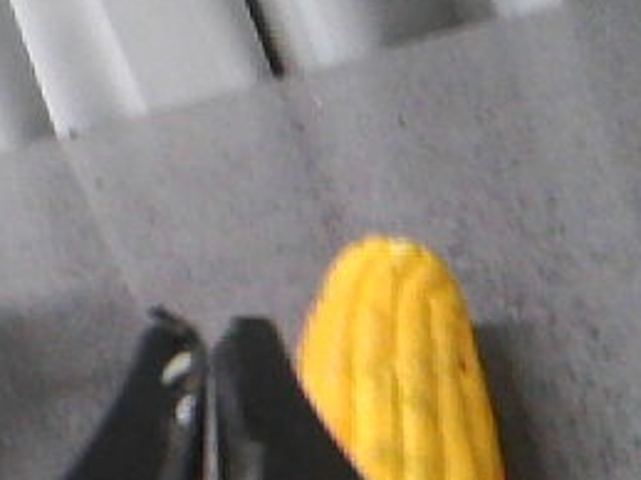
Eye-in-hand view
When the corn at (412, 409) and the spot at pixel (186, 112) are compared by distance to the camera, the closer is the corn at (412, 409).
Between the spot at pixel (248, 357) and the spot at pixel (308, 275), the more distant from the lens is the spot at pixel (308, 275).
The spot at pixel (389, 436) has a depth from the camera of 263 millimetres.
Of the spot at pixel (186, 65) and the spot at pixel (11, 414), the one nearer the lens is the spot at pixel (11, 414).
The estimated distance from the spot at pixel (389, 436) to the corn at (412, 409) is 12 millimetres.
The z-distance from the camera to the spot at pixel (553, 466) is 318 millimetres.
